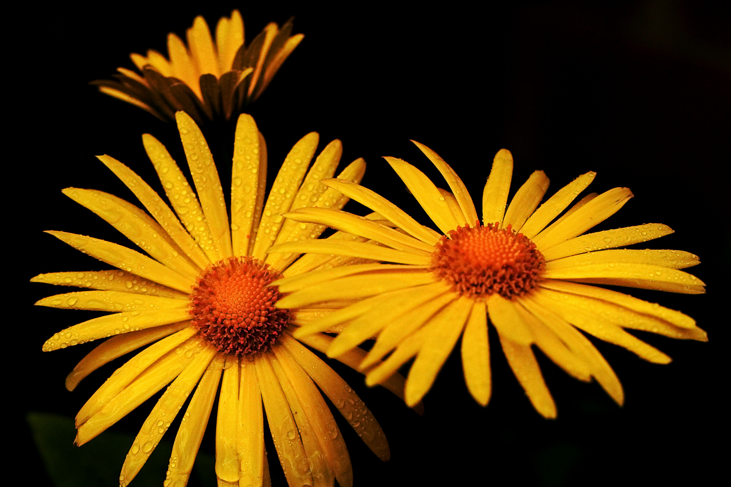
Input: How far away does the yellow daisy flower located at (491, 282) sit from the point where this was shot (centimeters)?
Output: 11.3 centimetres
Input: how long is the thing, the red-orange disc florets located at (488, 260)
In centimeters, please.
Output: 1.6 centimetres
Input: The wet yellow petal located at (109, 282): how long (centimeters)?
Output: 2.3 centimetres
Input: Before I go further, how long is the yellow daisy flower located at (491, 282) (centimeters)?
Output: 5.8 centimetres
Input: Estimate the distance from the camera to the red-orange disc florets located at (488, 260). In centimeters, please.
Output: 11.3 centimetres
Input: Camera distance of the wet yellow petal located at (109, 282) (centimeters)?
Output: 12.0 centimetres
